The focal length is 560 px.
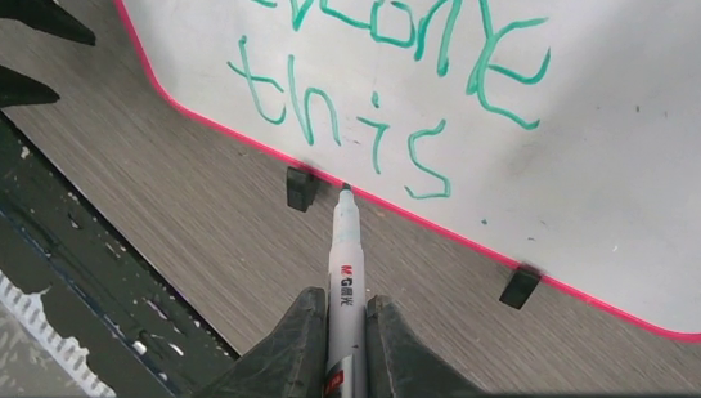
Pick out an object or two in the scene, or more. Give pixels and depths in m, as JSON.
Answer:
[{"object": "white marker", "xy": [345, 242], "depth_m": 0.161}]

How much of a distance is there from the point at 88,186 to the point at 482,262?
11.82 inches

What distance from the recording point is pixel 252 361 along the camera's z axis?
9.4cm

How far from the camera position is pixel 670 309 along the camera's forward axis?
25.7cm

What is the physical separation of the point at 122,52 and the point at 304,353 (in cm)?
36.8

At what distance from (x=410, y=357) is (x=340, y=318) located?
0.132 ft

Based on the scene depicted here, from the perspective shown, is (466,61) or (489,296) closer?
(466,61)

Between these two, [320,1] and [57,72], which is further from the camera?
[57,72]

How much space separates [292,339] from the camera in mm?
105

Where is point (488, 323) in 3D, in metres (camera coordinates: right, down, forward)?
(0.086, 0.078, 0.340)

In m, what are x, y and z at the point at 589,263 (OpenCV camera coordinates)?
(0.115, 0.031, 0.264)

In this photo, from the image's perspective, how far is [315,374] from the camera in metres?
0.097

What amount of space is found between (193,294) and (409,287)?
164 millimetres

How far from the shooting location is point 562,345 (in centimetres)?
32.6

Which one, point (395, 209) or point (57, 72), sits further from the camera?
point (57, 72)

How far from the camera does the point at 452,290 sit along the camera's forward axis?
1.131ft

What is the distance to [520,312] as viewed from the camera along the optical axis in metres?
0.333

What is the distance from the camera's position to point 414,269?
351 millimetres
